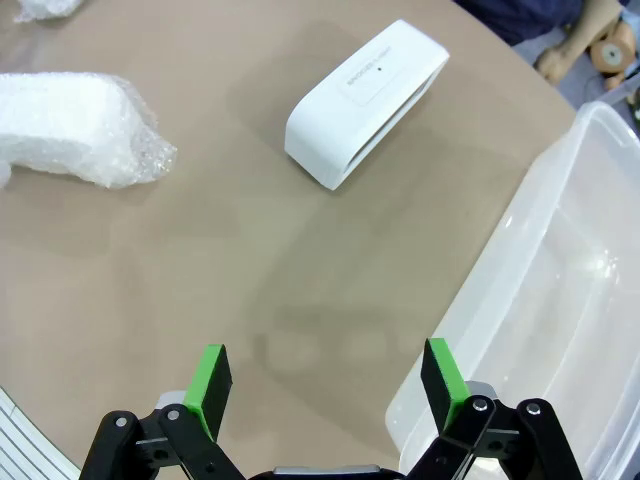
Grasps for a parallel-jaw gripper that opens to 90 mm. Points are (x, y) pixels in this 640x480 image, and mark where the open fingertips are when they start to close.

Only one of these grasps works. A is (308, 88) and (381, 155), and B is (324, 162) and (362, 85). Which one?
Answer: A

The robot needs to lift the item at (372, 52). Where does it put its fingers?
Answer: [[323, 65], [412, 135]]

